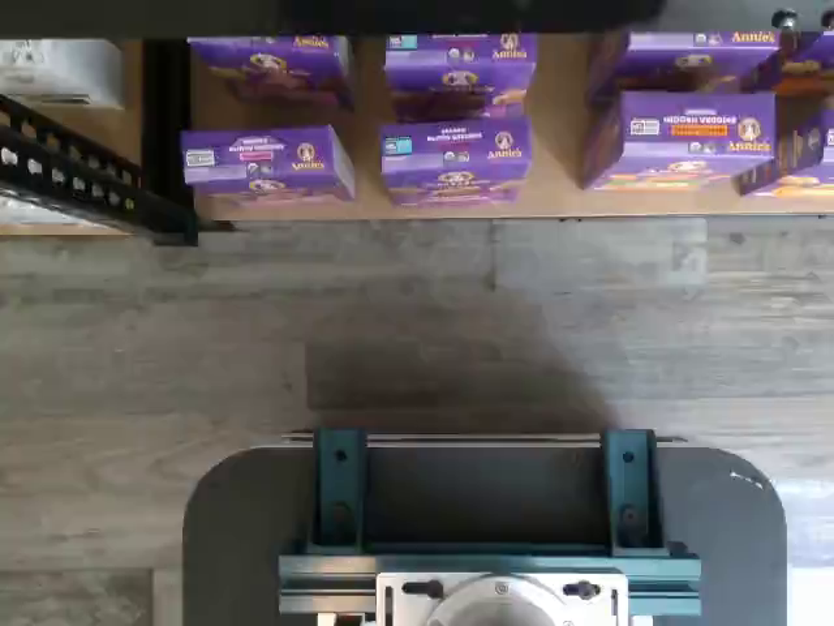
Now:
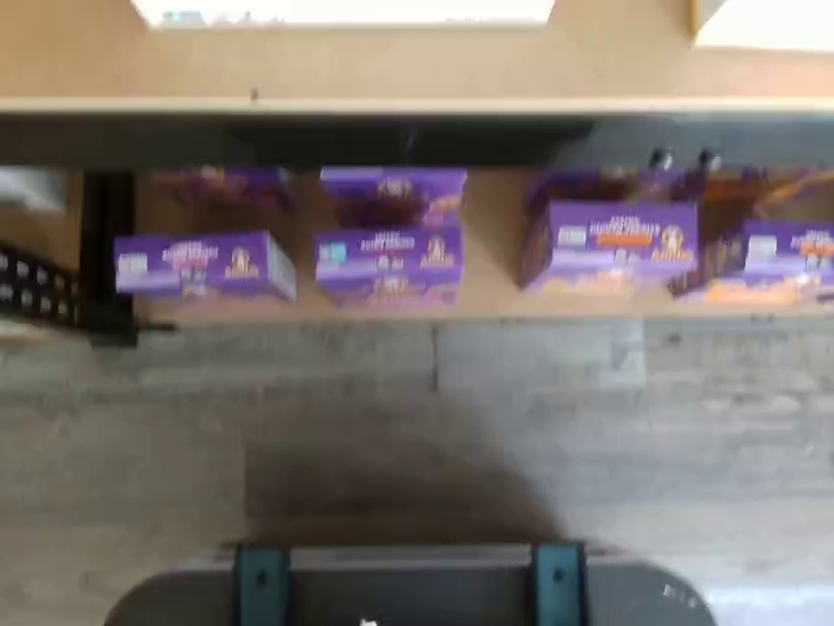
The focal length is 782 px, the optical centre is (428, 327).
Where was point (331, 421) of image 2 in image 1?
[389, 319]
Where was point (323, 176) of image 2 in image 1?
[387, 64]
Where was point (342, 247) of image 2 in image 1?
[408, 139]
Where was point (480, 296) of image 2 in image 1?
[540, 193]
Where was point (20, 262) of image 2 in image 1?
[91, 156]
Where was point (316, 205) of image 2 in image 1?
[373, 99]
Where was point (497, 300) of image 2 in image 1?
[557, 197]
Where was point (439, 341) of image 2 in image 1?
[497, 239]
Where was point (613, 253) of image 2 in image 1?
[686, 145]
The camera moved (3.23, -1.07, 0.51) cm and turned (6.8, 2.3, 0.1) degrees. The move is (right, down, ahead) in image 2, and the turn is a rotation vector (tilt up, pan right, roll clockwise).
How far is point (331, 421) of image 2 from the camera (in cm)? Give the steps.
In image 1: (389, 319)
Lens distortion: small
With the camera's turn undone = (389, 319) rotated by (-6.8, -2.3, -0.1) degrees = (357, 412)
Parallax in x = 357 − 331 = 26 px
Pixels from centre = 357 − 428 = -71 px
Depth = (focal length × move right − pixels from centre × move ahead) / parallax = (782 × 3.23 − (-71) × 0.51) / 26 = (2525.86 − (-36.21)) / 26 = 2562.07 / 26 = 98.5 cm
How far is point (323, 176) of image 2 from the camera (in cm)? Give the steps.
In image 1: (387, 64)
Lens distortion: small
With the camera's turn undone = (387, 64) rotated by (-6.8, -2.3, -0.1) degrees = (357, 163)
Parallax in x = 357 − 323 = 34 px
Pixels from centre = 357 − 428 = -71 px
Depth = (focal length × move right − pixels from centre × move ahead) / parallax = (782 × 3.23 − (-71) × 0.51) / 34 = (2525.86 − (-36.21)) / 34 = 2562.07 / 34 = 75.4 cm
